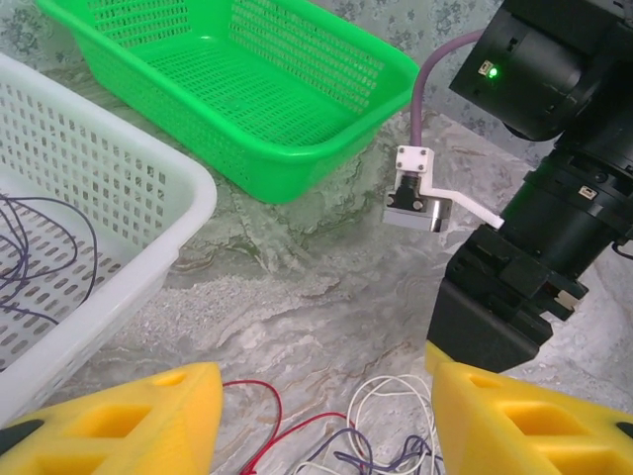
Q: How far away from the viewer does pixel (x=110, y=119) sit, in inches? No need to be exact.
A: 10
Q: Camera distance of pixel (x=596, y=271), in inches? No need to be exact.
A: 17
Q: Does the camera see pixel (x=527, y=387) from a shorter distance than pixel (x=579, y=361)?
A: yes
Q: Need depth of pixel (x=100, y=134) from the camera. Use inches. No need to be exact.
A: 11
Q: Depth of pixel (x=404, y=367) from the viewer, in inches? No need to be exact.
A: 12
Q: At what distance from the camera does pixel (x=281, y=239) appear, in inches? No need to be exact.
A: 14
